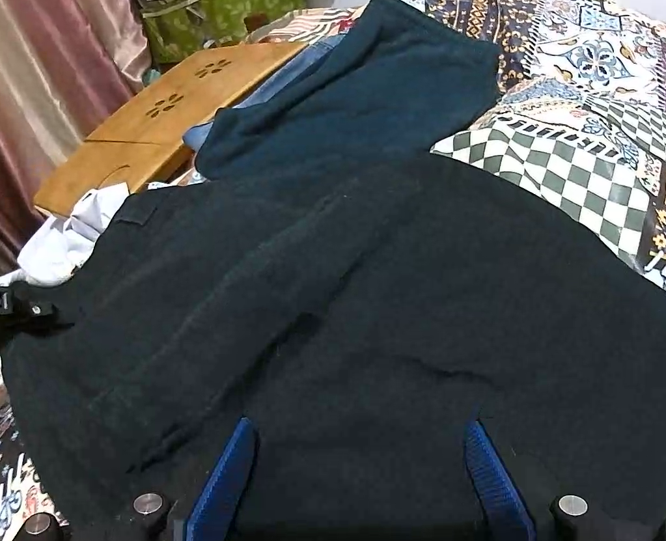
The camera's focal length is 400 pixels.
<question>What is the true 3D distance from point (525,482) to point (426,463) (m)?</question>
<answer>0.052</answer>
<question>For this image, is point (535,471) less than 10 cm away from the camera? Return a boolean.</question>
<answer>true</answer>
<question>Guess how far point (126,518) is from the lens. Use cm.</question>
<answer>6.2</answer>
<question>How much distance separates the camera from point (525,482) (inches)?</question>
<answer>2.7</answer>
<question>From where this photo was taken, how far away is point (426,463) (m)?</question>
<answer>0.117</answer>
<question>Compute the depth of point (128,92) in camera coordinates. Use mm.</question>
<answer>1399</answer>
